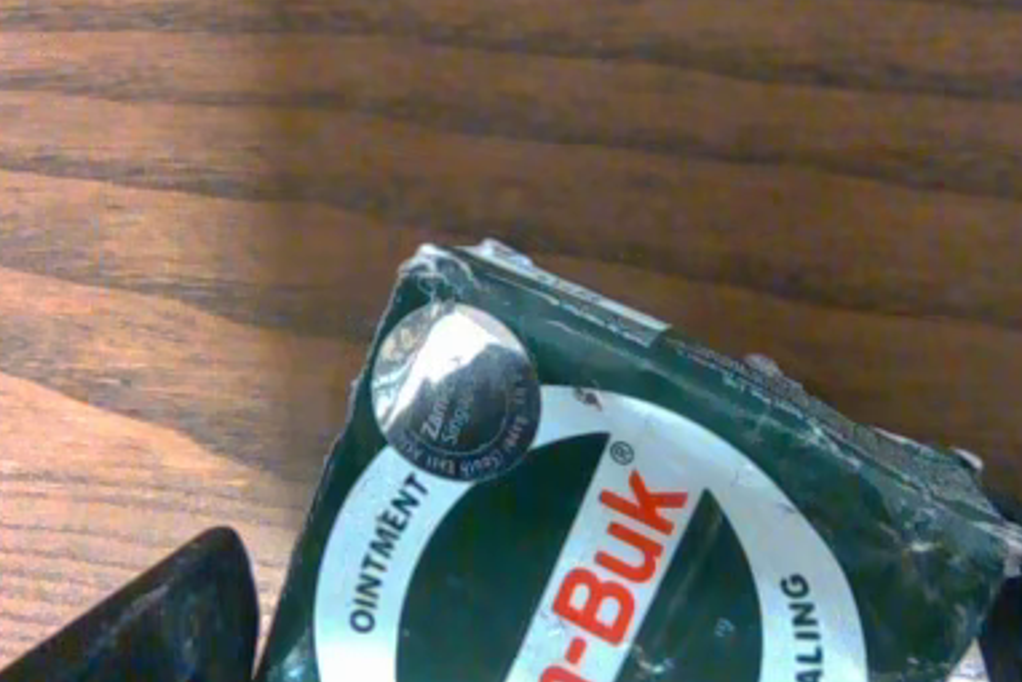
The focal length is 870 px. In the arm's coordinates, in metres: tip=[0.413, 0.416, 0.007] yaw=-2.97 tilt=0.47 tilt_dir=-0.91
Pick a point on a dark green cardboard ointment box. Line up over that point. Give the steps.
Dark green cardboard ointment box: pixel (635, 568)
Where the gripper would land: (592, 598)
Error right in the picture ~ 0.008 m
Error up in the picture ~ 0.009 m
Picture right, in the arm's axes = (cos(yaw), sin(yaw)) = (cos(-2.97), sin(-2.97)) = (-0.985, -0.171)
Picture up, in the arm's axes = (-sin(yaw), cos(yaw)) = (0.171, -0.985)
Move = error right * picture right + error up * picture up = 0.008 * (-0.985, -0.171) + 0.009 * (0.171, -0.985) = (-0.006, -0.010) m
New position = tip + move = (0.413, 0.416) + (-0.006, -0.010) = (0.407, 0.406) m
Length of the move = sqrt((-0.006)**2 + (-0.010)**2) = 0.012 m
Lined up to begin with (within 0.02 m)? 0.012 < 0.02, so yes
